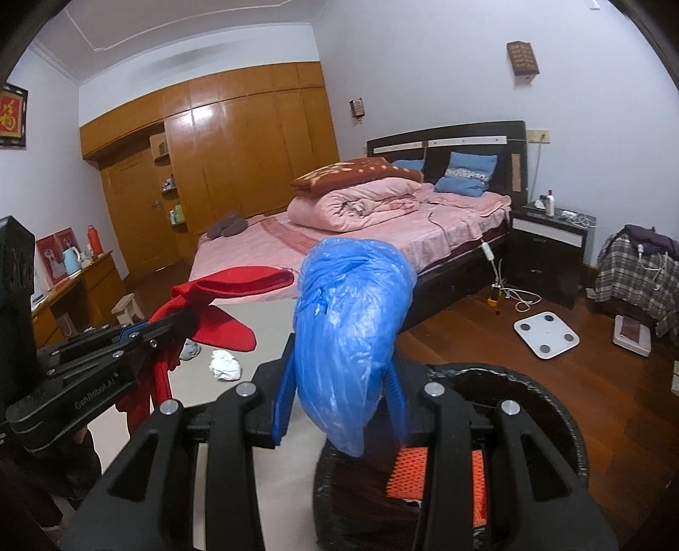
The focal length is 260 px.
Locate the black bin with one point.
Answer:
(569, 428)

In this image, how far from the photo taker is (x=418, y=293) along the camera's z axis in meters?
1.179

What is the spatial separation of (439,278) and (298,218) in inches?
35.88

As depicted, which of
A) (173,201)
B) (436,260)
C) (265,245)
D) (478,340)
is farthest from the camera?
(173,201)

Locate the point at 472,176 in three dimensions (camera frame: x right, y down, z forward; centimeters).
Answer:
(87.5, -67.1, 146.9)

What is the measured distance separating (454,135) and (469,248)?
1.045 metres

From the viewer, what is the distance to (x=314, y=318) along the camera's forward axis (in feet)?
0.343

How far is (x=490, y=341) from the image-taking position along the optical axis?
1.013 metres

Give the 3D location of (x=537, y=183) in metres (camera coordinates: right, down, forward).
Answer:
(1.267, -0.608, 1.232)

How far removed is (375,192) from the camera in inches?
52.53

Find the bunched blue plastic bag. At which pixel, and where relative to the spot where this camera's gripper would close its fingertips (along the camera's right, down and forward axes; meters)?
(352, 322), offset (0.003, -0.020, -0.037)

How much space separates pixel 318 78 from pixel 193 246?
9.555 ft

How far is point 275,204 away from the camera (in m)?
3.318

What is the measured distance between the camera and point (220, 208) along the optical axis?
3.004 m

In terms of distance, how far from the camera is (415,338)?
1156 mm

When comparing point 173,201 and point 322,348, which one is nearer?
point 322,348

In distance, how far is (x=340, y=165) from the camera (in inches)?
58.77

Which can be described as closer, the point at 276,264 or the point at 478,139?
the point at 276,264

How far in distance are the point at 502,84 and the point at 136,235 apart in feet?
14.903
